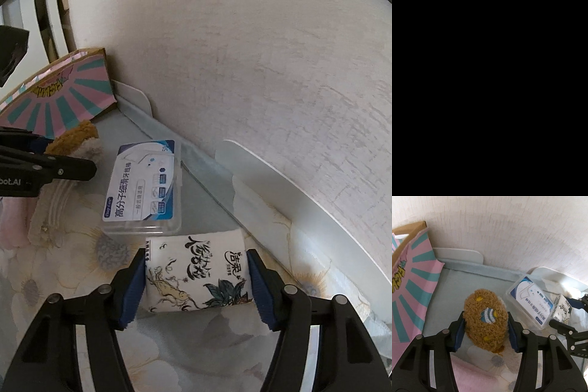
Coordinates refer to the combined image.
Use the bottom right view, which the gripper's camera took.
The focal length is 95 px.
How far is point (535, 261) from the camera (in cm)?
15.9
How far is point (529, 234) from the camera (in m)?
0.112
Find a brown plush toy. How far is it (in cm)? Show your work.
Pixel: (486, 318)
Edge pixels: (464, 318), (507, 322)
Size in pixels = √((507 − 464)² + (322 − 318)²) = 43 px
Real size ≈ 4.5 cm
Depth = focal length × real size / size in pixels = 95 × 4.5 / 43 = 9.9 cm
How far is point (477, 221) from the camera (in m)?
0.106
